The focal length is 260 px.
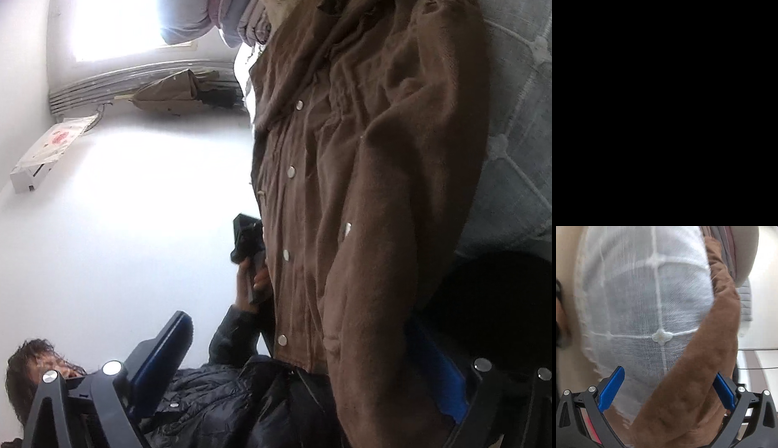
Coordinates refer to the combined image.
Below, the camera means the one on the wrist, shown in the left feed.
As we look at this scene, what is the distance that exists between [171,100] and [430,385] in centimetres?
252.7

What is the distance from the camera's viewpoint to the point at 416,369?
80mm

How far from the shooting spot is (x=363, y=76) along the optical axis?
0.20 m

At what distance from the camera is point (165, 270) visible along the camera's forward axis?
125.1cm

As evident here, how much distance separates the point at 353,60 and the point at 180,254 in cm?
132.0

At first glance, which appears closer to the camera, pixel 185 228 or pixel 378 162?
pixel 378 162

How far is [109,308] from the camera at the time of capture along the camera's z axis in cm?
101.2

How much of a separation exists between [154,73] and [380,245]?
107.86 inches

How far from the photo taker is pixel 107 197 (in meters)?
1.44

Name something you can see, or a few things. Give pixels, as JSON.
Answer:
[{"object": "window", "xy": [129, 9]}, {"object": "brown coat", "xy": [362, 180]}]

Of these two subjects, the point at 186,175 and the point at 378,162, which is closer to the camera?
the point at 378,162

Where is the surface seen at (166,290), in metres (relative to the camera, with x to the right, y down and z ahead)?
(-0.553, 0.323, 1.181)

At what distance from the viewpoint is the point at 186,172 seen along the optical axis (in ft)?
5.86

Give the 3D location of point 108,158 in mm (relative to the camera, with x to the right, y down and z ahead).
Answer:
(-1322, -534, 1680)

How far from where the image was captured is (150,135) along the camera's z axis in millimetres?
1975

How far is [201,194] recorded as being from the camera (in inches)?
66.44

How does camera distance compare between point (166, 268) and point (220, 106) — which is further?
point (220, 106)

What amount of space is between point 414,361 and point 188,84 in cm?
250.0
